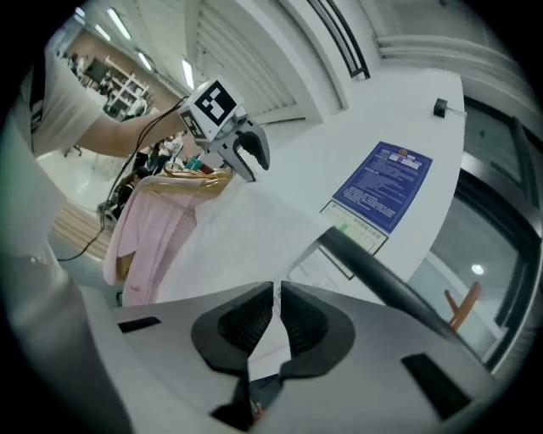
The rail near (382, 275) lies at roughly 0.08 m from the camera.
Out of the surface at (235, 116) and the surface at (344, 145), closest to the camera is the surface at (235, 116).
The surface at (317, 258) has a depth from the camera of 0.49 m.
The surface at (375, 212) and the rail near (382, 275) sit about 0.47 m from each other.
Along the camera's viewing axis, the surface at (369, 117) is 0.64 m out.
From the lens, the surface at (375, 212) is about 0.42 m away.
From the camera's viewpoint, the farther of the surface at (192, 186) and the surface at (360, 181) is the surface at (360, 181).
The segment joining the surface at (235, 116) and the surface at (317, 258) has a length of 0.51 m.
